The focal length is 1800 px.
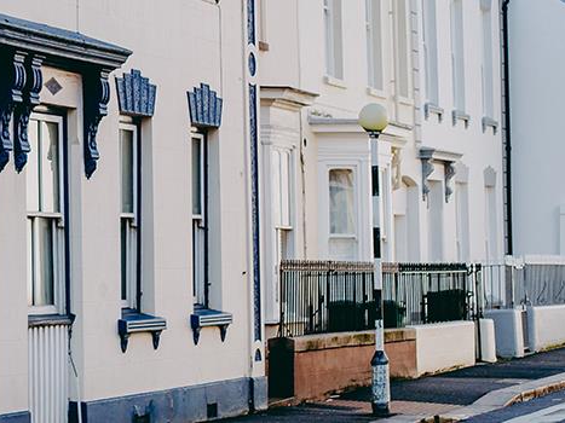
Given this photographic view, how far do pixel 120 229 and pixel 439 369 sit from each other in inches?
400

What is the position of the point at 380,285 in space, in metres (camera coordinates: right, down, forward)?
(1.06, 0.80, 19.60)

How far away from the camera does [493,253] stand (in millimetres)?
34812

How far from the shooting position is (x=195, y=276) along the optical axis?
18426mm

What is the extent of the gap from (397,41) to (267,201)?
718 centimetres

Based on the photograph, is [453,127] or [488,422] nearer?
[488,422]

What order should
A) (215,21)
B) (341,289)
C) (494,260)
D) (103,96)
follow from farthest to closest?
(494,260) → (341,289) → (215,21) → (103,96)

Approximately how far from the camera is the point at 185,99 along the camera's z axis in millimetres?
17637

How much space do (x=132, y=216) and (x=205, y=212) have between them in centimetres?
167

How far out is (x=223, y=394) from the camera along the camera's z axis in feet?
60.5

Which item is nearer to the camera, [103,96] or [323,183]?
[103,96]

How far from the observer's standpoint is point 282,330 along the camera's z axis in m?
20.6

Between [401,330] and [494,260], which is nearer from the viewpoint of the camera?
[401,330]

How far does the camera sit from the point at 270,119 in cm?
2253

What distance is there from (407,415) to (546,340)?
13702 mm

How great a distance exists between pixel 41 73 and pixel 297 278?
22.8ft

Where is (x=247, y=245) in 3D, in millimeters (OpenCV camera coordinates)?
(-370, 364, 19048)

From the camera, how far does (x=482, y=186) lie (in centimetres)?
3429

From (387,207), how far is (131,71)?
1083 centimetres

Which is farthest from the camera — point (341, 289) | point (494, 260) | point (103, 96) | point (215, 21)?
point (494, 260)

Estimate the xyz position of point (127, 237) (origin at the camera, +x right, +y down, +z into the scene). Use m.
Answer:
(-1.46, 0.25, 16.97)

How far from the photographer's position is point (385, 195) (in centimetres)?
2671

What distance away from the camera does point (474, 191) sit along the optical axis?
110 ft
